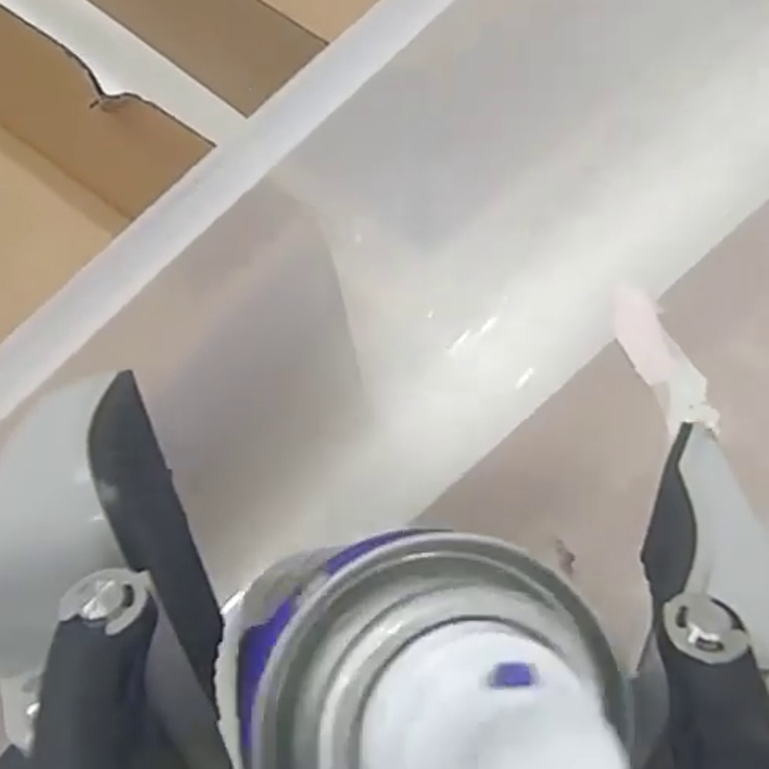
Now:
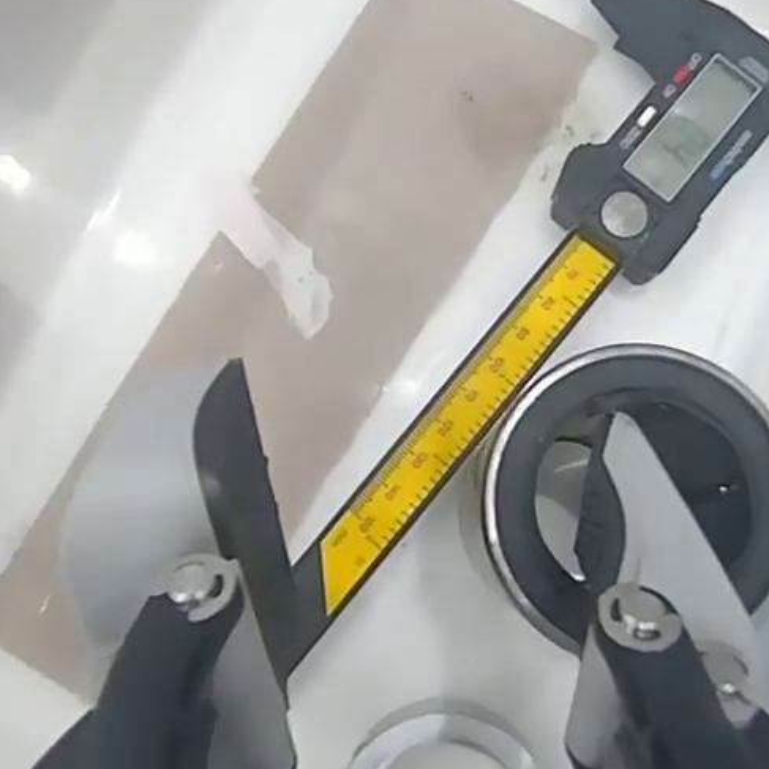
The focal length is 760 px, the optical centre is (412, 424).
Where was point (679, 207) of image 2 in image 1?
out of view
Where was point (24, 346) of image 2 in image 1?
[395, 396]
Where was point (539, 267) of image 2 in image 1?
out of view
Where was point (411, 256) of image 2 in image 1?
out of view
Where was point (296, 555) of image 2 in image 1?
hidden
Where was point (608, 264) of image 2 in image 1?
out of view
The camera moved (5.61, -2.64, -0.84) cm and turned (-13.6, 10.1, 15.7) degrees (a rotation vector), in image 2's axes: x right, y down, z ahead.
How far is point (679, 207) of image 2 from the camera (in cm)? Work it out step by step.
In image 1: out of view, so can't triangulate
Estimated depth ≈ 18.7 cm
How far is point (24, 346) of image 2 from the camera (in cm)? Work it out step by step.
In image 1: (395, 396)
Lens distortion: small
With the camera's turn undone = (395, 396) rotated by (13.6, -10.1, -15.7) degrees = (224, 235)
Parallax in x = 224 − 24 = 200 px
Pixels from centre = 224 − 412 = -188 px
Depth = (focal length × move right − pixels from centre × move ahead) / parallax = (760 × 5.61 − (-188) × (-0.84)) / 200 = (4263.6 − 157.92) / 200 = 4105.68 / 200 = 20.5 cm
